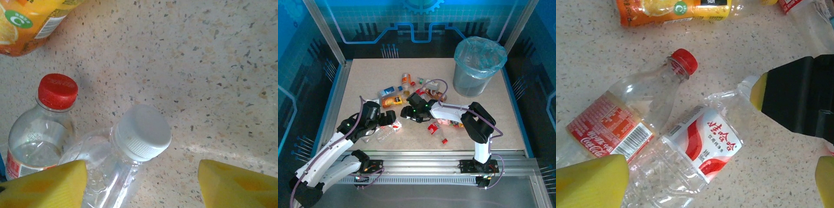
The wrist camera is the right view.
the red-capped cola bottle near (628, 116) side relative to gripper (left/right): Left
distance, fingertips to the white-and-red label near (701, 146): 104 mm
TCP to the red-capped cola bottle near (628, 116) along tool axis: 80 mm
